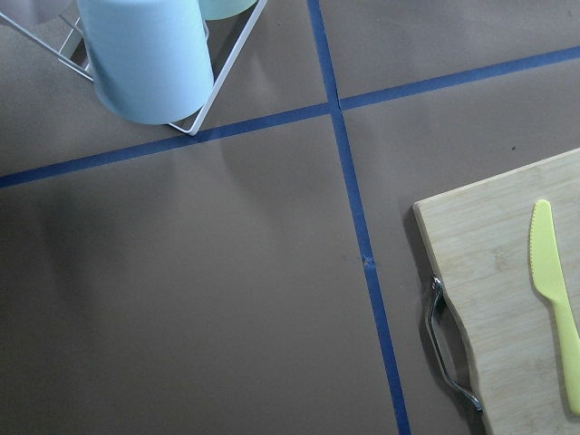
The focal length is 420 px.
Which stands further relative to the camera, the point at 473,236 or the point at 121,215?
the point at 121,215

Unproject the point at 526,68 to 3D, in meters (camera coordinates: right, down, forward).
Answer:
(0.195, -0.125, 0.346)

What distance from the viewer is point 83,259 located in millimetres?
357

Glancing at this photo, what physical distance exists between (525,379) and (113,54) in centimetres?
36.7

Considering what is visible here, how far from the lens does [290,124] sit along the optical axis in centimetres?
35.3

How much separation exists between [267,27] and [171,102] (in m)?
0.148

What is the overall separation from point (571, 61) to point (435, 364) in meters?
0.274

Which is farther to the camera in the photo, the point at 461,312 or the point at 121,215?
the point at 121,215

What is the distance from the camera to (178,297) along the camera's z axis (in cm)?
35.5

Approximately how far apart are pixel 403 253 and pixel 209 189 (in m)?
0.170

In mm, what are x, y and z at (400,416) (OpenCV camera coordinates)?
(91, 163, 349)

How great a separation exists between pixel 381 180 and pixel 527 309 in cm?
15.3

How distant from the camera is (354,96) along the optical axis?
352mm

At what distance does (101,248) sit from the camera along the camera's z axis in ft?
1.171

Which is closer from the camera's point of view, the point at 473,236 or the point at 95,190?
the point at 473,236

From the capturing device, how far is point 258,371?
0.352 meters

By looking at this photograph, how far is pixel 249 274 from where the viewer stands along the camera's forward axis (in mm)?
353

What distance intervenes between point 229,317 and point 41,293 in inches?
6.39

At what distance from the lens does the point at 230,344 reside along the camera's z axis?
0.353 metres

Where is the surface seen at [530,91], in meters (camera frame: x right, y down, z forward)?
(0.198, -0.106, 0.346)

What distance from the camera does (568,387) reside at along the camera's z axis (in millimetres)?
329
